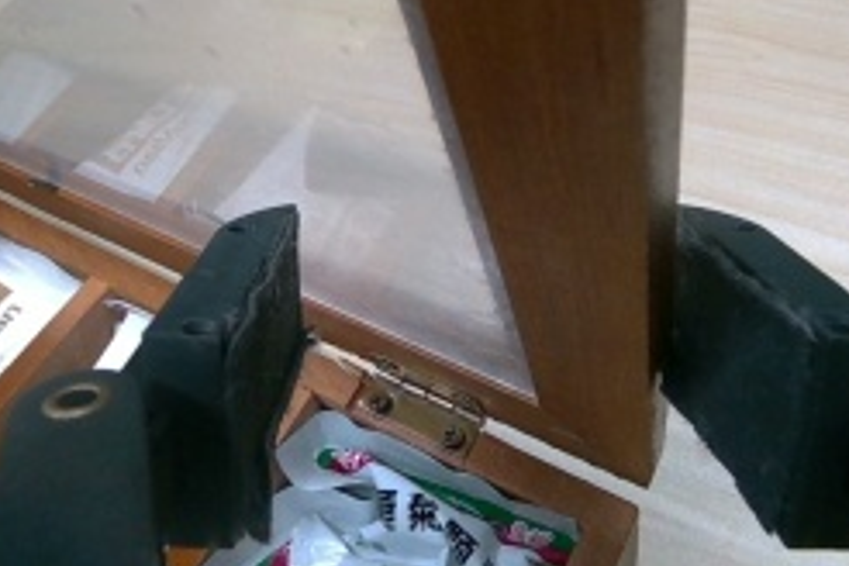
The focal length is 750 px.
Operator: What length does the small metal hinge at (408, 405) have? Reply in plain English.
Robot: 25 mm end to end.
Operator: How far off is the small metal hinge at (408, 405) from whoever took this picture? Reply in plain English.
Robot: Estimated at 142 mm.
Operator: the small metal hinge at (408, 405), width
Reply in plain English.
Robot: About 12 mm, judging by the image.
